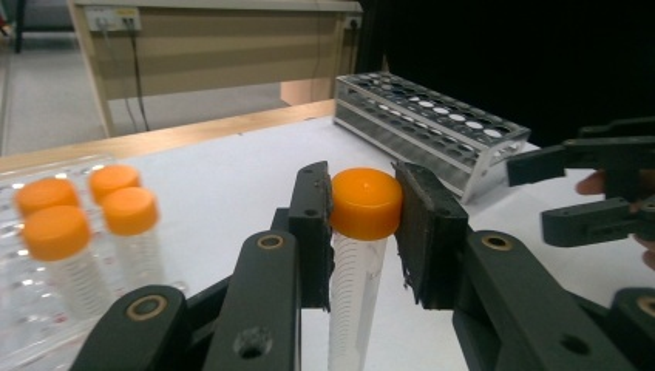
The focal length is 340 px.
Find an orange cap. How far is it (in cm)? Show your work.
Pixel: (366, 192)
Opposite edges: (334, 203), (401, 206)
Apparent size = √((401 - 334)² + (206 - 203)²) = 67 px
Physical size ≈ 1.9 cm
Distance from the camera = focal length · physical size / apparent size = 340 · 1.9 / 67 = 9.6 cm
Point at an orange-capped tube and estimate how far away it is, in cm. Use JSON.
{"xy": [116, 176], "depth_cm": 15.3}
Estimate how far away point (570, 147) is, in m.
0.237
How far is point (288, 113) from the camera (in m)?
0.590
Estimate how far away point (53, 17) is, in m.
2.928
